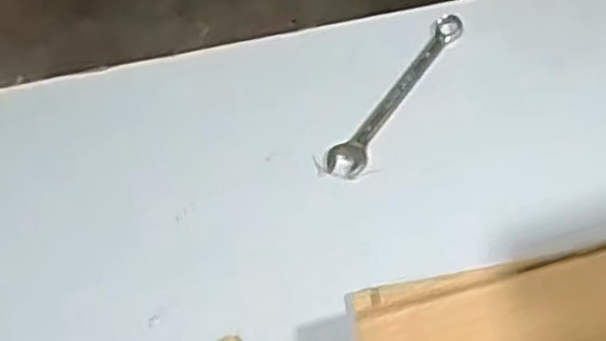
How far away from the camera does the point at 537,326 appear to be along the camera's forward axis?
0.47m

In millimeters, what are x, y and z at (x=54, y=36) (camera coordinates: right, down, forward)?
(-667, -367, 2145)

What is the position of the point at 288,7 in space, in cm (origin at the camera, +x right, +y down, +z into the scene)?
(-4.0, -44.8, 209.0)

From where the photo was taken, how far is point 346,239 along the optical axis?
0.66 m

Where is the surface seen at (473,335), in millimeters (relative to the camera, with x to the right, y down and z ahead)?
(105, 100, 471)

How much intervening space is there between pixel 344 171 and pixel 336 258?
0.07 metres

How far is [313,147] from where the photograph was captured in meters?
0.69

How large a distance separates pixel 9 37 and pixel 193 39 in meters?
0.51

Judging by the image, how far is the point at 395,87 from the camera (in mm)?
700

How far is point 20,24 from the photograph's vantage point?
2184 mm

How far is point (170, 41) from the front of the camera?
207.3 cm

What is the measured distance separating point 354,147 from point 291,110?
0.07 meters

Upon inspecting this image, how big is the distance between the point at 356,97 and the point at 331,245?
13.8 cm

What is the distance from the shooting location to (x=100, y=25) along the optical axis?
2133 mm

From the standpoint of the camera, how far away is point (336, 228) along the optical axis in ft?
2.18

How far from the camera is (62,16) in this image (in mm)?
2171
